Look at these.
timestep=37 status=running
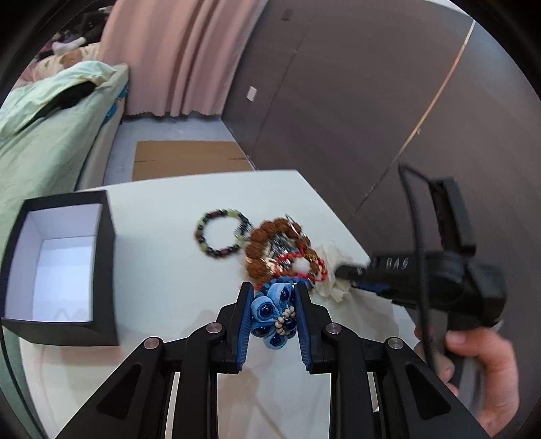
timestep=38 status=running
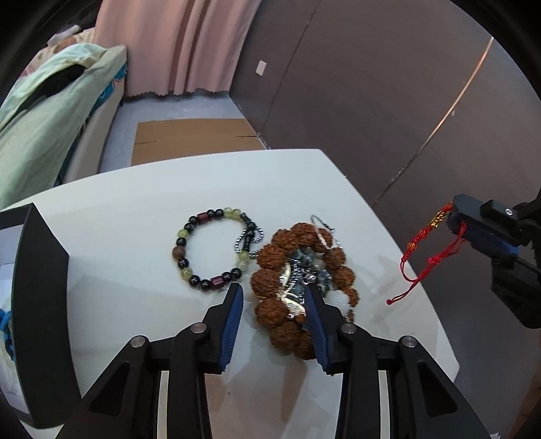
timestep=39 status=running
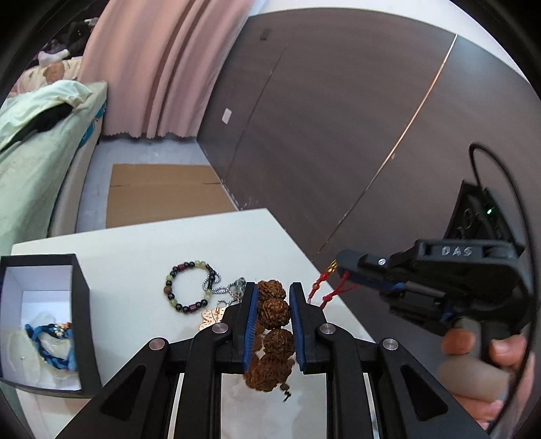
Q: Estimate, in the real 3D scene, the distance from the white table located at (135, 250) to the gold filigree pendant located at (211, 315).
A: approximately 12.2 centimeters
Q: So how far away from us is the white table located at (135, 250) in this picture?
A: approximately 21.2 centimeters
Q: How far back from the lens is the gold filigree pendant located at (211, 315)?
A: approximately 20.0 centimeters
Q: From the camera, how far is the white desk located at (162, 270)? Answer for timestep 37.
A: approximately 17.1 centimeters
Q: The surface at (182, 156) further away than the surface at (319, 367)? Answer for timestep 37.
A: yes
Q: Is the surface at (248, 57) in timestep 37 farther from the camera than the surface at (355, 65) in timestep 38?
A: yes
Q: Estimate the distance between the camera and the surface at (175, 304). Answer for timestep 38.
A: approximately 11.4 centimeters
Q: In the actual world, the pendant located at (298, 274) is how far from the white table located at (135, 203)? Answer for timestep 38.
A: approximately 13.8 centimeters
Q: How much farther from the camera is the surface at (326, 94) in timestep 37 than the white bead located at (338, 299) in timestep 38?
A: 54.3 centimeters
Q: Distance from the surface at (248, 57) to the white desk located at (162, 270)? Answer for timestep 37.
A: approximately 157.2 centimeters
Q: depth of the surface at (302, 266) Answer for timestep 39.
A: approximately 31.3 centimeters
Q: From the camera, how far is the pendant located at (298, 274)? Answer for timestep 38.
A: approximately 13.7 centimeters
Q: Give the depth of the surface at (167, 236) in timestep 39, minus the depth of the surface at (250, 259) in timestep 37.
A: 4.7 centimeters
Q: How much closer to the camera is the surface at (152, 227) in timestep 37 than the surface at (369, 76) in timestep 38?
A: 26.0 centimeters
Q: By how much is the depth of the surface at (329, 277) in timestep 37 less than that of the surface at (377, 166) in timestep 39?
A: 30.3 centimeters
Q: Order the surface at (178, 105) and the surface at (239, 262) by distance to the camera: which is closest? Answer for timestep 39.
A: the surface at (239, 262)
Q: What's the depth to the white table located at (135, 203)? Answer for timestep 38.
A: approximately 14.2 centimeters
